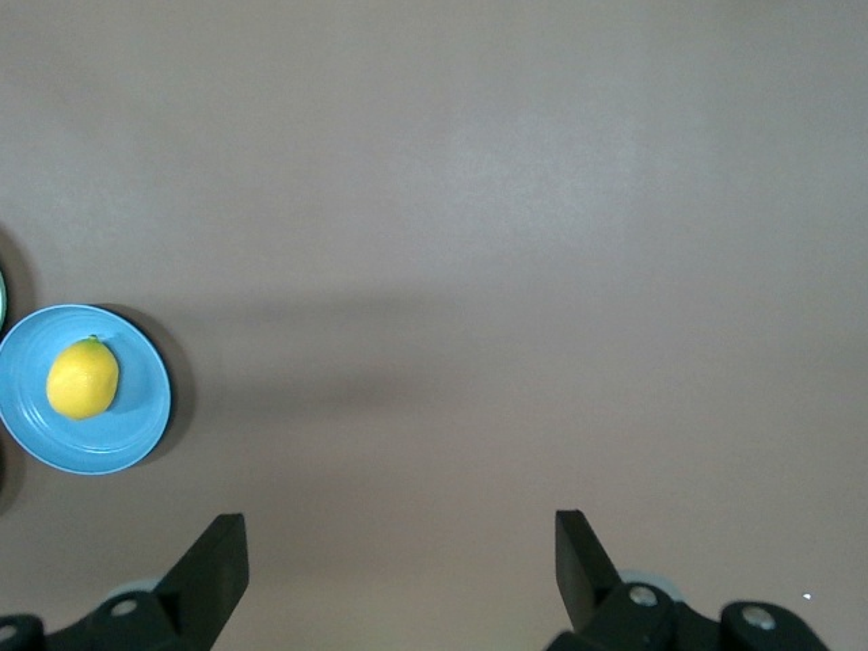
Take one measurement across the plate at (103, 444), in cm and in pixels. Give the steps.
True size ≈ 19.5 cm
Opposite edges: (85, 305), (85, 474)
Size in pixels = 474 − 305 = 169 px
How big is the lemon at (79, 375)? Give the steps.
True size ≈ 7.5 cm
Opposite edges: (66, 348), (98, 413)
Size in pixels = √((98 − 66)² + (413 − 348)²) = 72 px
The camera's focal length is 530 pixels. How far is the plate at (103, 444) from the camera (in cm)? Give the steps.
Depth = focal length × true size / size in pixels = 530 × 19.5 / 169 = 61.2 cm
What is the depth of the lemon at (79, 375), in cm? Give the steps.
Depth = focal length × true size / size in pixels = 530 × 7.5 / 72 = 55.2 cm
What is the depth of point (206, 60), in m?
0.543
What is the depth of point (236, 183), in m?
0.565
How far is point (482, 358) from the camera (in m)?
0.594
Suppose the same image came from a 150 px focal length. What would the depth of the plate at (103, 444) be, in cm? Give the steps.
Depth = focal length × true size / size in pixels = 150 × 19.5 / 169 = 17.3 cm
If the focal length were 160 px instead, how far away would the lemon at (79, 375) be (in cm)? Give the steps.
Depth = focal length × true size / size in pixels = 160 × 7.5 / 72 = 16.7 cm
